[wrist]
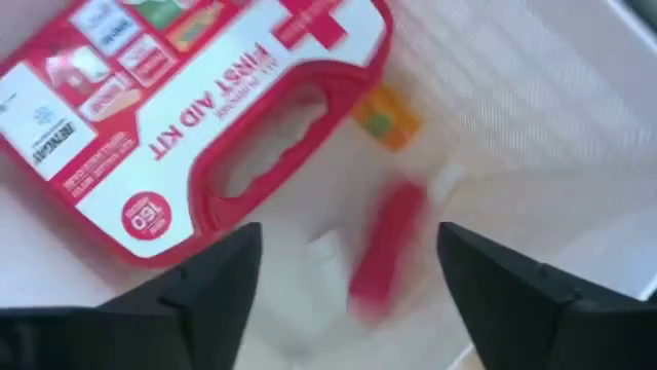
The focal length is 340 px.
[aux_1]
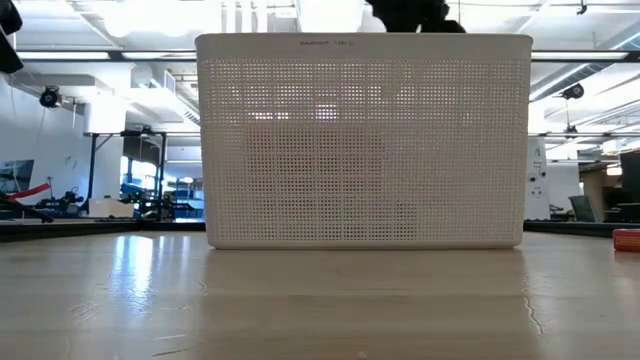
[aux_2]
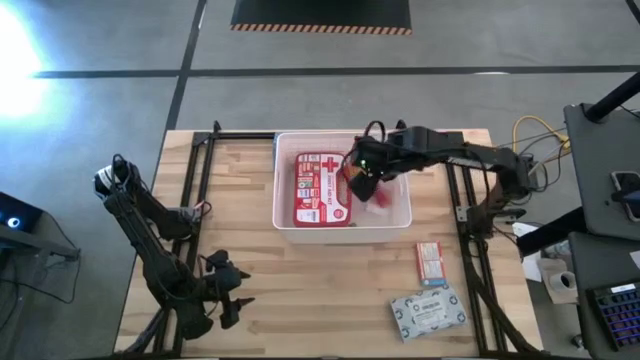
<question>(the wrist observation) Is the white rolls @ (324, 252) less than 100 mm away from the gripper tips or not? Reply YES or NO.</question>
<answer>NO</answer>
